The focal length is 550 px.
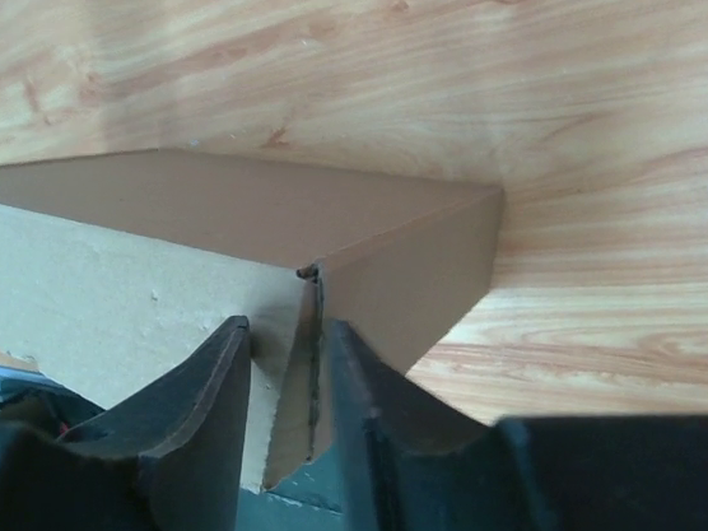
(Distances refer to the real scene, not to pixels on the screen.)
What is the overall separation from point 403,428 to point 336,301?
77 millimetres

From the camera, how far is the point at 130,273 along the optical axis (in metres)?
0.165

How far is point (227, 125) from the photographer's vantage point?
0.374m

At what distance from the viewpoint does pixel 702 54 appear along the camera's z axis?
246mm

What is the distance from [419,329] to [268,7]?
0.777ft

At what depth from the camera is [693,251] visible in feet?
0.867

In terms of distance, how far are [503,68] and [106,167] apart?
222 millimetres

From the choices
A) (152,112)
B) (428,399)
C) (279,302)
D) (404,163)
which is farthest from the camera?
(152,112)

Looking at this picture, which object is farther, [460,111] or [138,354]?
[460,111]

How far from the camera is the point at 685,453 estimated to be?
0.035 metres

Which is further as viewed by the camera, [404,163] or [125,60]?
[125,60]

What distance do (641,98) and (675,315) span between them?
102mm

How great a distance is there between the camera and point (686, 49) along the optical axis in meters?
0.248

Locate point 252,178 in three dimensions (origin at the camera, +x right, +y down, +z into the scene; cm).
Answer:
(-5.4, -4.6, 28.5)

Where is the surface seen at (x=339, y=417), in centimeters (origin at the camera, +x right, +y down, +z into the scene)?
(-0.3, 3.2, 11.6)

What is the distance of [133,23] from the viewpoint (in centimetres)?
39.6

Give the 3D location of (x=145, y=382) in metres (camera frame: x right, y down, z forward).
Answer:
(-0.065, 0.037, 0.164)

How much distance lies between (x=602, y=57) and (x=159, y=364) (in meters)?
0.237

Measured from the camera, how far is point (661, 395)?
28.3cm

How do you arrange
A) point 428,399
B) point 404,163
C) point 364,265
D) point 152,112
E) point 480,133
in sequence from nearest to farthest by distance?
point 428,399 → point 364,265 → point 480,133 → point 404,163 → point 152,112

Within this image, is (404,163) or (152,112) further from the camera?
(152,112)

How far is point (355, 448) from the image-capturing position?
8.9 centimetres

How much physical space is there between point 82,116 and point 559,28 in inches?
14.80
